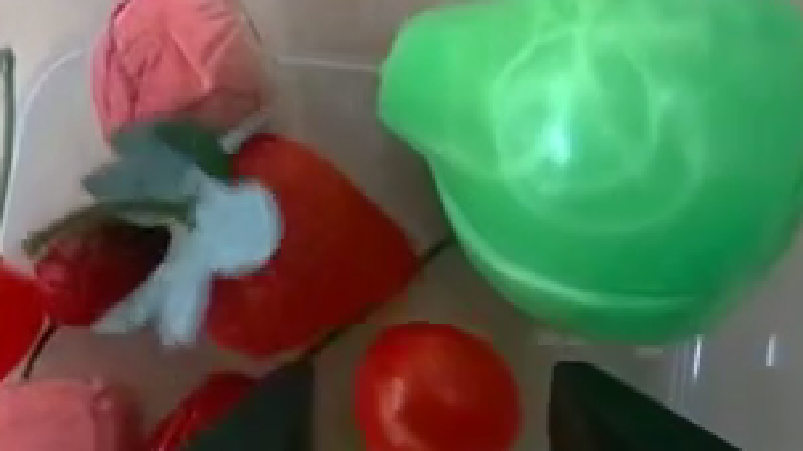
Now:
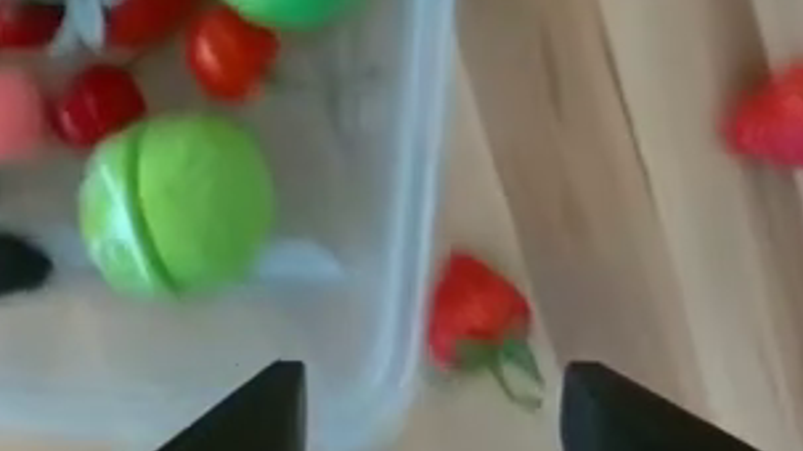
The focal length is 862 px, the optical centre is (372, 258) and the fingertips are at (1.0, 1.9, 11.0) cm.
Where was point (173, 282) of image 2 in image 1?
out of view
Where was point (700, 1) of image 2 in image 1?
out of view
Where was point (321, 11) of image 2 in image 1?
[679, 324]
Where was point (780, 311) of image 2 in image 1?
out of view
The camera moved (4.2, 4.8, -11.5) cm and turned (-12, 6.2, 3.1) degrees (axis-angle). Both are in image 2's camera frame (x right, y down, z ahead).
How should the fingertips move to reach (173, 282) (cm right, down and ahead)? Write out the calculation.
Same point in image 1: out of view, so can't triangulate
Estimated depth ≈ 22.8 cm
Right of the camera = (x - centre x) · depth / focal length = (173 - 372) · 22.8 / 862 = -5.3 cm
Down from the camera = (y - centre y) · depth / focal length = (282 - 258) · 22.8 / 862 = 0.6 cm
Offset = (right, down, depth) - fingertips = (-5.3, 0.6, 22.8) - (1.0, 1.9, 11.0) = (-6.3, -1.3, 11.8) cm
Between the fingers? no
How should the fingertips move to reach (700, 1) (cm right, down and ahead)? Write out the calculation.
Same point in image 1: out of view, so can't triangulate
Estimated depth ≈ 25.6 cm
Right of the camera = (x - centre x) · depth / focal length = (700 - 372) · 25.6 / 862 = 9.7 cm
Down from the camera = (y - centre y) · depth / focal length = (1 - 258) · 25.6 / 862 = -7.6 cm
Offset = (right, down, depth) - fingertips = (9.7, -7.6, 25.6) - (1.0, 1.9, 11.0) = (8.7, -9.5, 14.6) cm
Between the fingers? no
